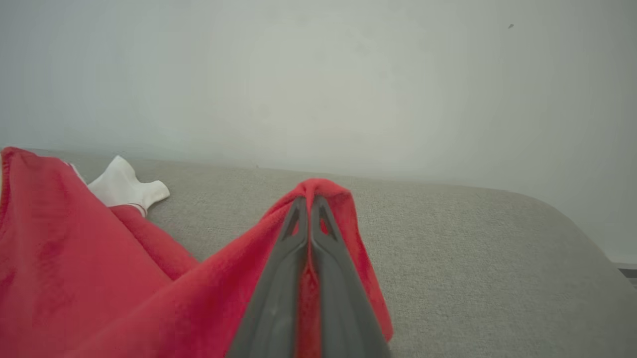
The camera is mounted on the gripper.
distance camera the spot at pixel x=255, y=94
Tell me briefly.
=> Roughly 43.8 cm from the viewpoint.
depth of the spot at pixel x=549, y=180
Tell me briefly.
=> Close to 46.5 cm.
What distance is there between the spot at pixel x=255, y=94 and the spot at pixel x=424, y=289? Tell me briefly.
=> About 40.8 cm apart.
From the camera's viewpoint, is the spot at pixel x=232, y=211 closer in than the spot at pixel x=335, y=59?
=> Yes.
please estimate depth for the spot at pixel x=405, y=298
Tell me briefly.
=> Maybe 21.1 cm.
